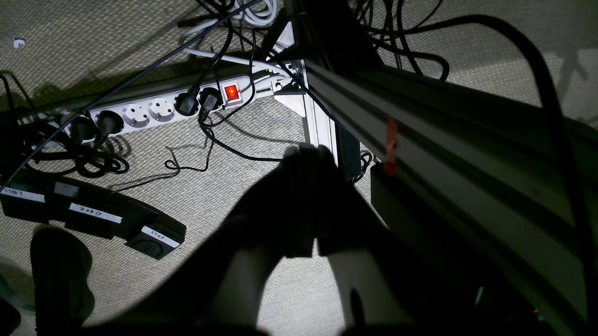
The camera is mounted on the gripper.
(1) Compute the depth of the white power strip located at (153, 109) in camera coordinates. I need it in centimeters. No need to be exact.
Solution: 42
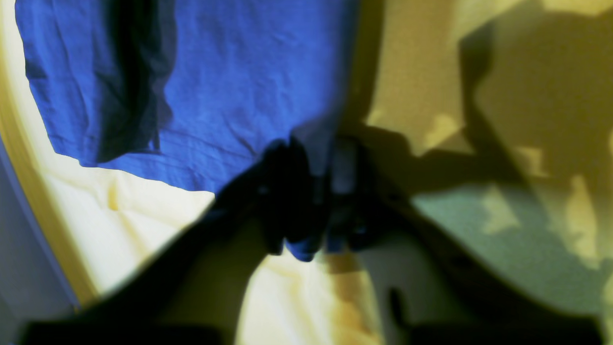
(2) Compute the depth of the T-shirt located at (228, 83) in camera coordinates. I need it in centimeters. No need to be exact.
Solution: 13
